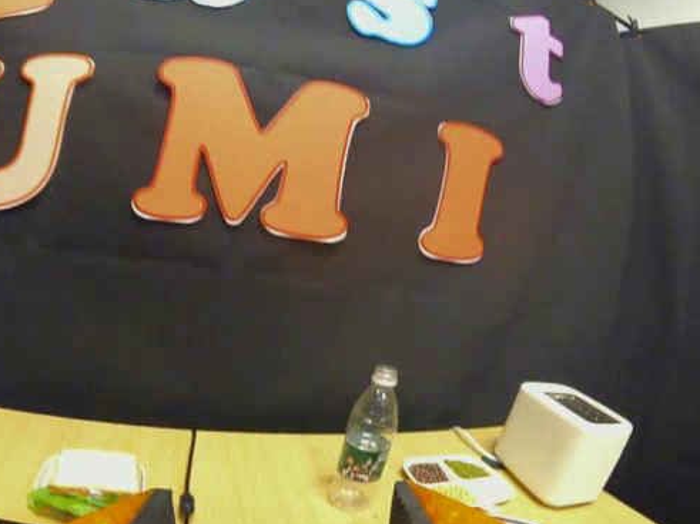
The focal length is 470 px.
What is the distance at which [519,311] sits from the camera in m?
0.949

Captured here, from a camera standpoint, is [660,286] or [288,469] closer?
[288,469]

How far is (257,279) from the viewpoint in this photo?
28.51 inches

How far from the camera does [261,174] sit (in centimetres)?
71.2

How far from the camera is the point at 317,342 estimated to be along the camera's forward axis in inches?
30.55

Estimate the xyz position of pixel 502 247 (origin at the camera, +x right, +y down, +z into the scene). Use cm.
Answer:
(31.9, -3.9, 91.2)

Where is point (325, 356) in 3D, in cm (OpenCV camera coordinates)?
(-4.0, 18.9, 78.5)

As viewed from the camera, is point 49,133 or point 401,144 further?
point 401,144

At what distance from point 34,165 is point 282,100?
42.6cm

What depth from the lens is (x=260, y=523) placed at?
1.495 feet

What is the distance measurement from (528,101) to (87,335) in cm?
103.3

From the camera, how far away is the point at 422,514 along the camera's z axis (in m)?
0.112

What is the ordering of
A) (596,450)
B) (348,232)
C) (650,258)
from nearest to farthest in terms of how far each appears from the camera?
(596,450), (348,232), (650,258)

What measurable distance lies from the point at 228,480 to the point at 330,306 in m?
0.368

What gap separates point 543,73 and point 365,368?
0.875 meters

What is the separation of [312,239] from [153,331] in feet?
1.025

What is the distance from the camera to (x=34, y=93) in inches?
22.11

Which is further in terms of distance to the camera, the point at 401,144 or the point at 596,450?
the point at 401,144

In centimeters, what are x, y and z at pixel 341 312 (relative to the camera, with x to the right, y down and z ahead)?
(-1.4, 9.9, 78.6)

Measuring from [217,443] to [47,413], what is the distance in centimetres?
30.5

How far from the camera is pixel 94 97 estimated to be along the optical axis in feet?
1.969

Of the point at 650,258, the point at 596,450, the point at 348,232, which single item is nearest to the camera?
the point at 596,450

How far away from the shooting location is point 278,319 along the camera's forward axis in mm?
745
